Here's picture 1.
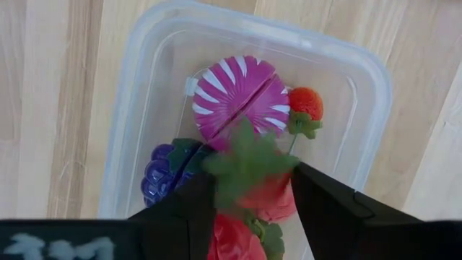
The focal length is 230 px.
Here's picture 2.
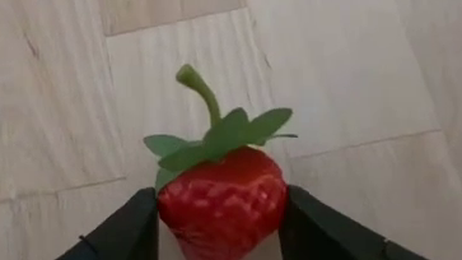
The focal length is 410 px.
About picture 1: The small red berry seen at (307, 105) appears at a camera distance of 13.7 centimeters.
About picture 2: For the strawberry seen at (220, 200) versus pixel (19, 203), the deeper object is pixel (19, 203).
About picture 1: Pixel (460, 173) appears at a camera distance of 16.8 centimeters.
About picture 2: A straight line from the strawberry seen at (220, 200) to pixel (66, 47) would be 7.5 centimeters long.
